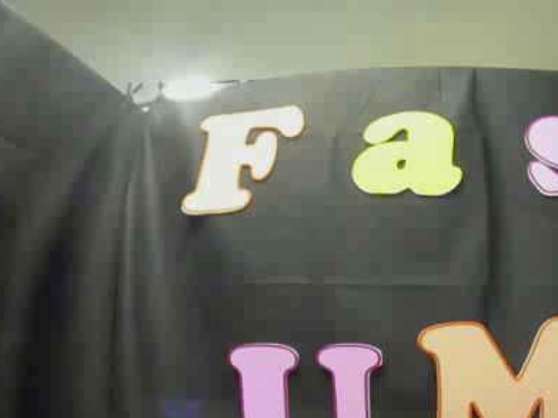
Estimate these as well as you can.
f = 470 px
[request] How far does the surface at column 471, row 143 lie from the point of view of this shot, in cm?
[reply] 82.4
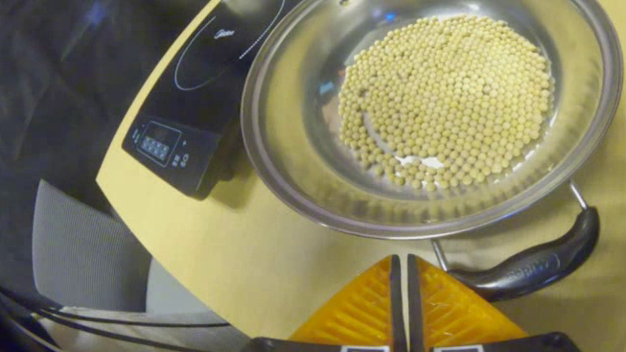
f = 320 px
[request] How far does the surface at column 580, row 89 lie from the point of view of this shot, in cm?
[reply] 13.7
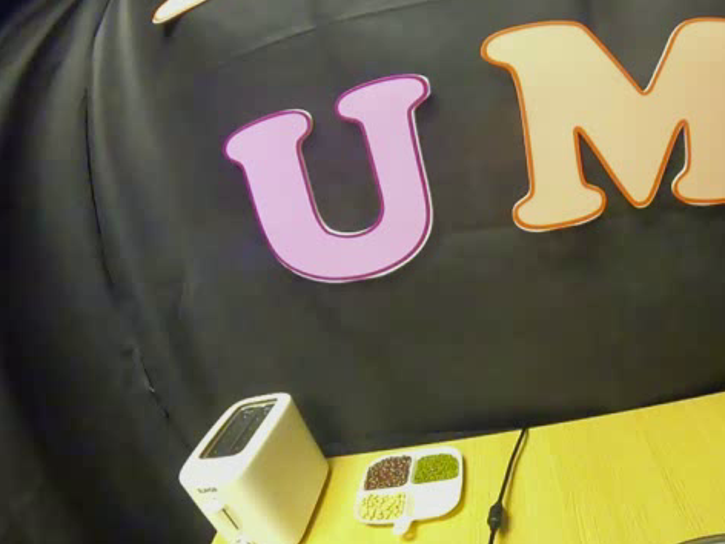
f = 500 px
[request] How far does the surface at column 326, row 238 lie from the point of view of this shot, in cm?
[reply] 63.9
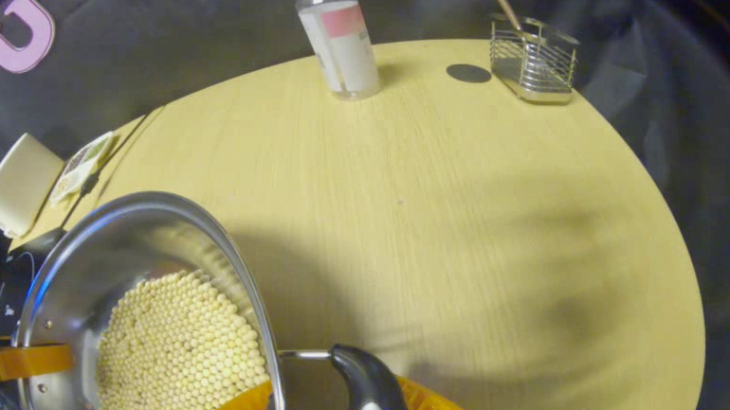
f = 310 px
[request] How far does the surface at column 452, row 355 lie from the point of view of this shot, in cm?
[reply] 15.9
